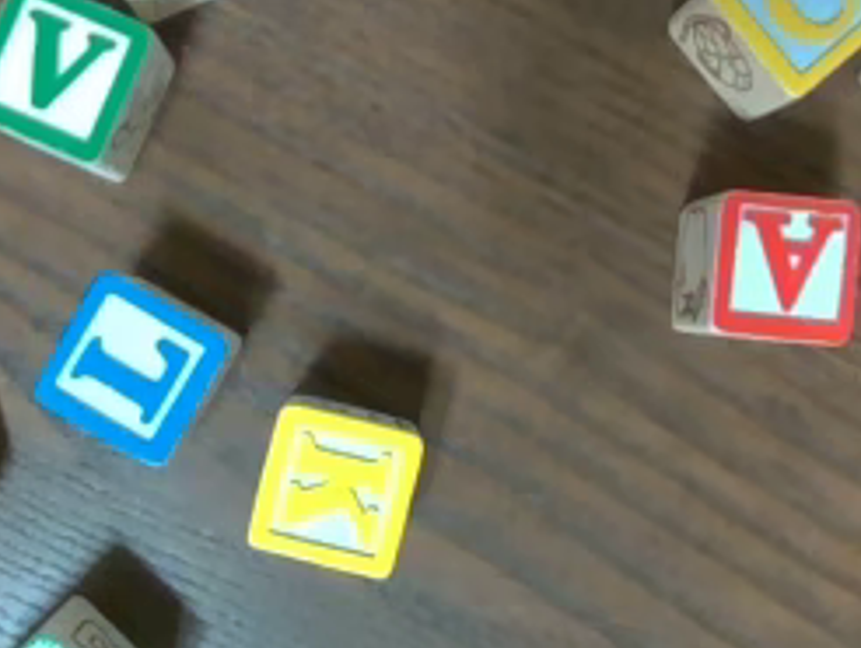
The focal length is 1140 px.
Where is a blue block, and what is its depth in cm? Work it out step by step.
Location: (141, 355)
Edge pixels: (68, 333), (201, 405)
Apparent size = √((201 - 68)² + (405 - 333)²) = 151 px
Actual size ≈ 3.0 cm
Depth = focal length × actual size / apparent size = 1140 × 3.0 / 151 = 22.6 cm
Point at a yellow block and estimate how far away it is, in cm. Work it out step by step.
Location: (344, 460)
Edge pixels: (263, 468), (409, 507)
Apparent size = √((409 - 263)² + (507 - 468)²) = 151 px
Actual size ≈ 3.0 cm
Depth = focal length × actual size / apparent size = 1140 × 3.0 / 151 = 22.6 cm
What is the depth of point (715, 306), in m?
0.231
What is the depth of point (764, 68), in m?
0.231
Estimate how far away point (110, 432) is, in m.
0.227
